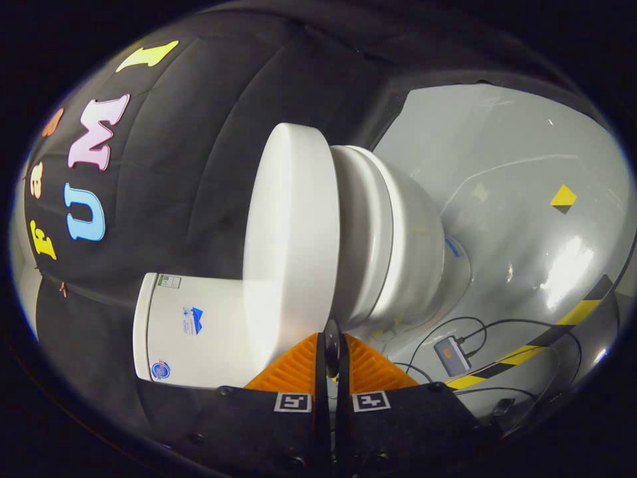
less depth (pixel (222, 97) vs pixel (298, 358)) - Pixel (298, 358)
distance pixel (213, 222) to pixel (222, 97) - 57.4 centimeters
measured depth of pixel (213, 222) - 84.8 centimeters
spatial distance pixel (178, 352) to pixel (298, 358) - 40.5 centimeters
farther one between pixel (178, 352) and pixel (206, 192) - Pixel (206, 192)
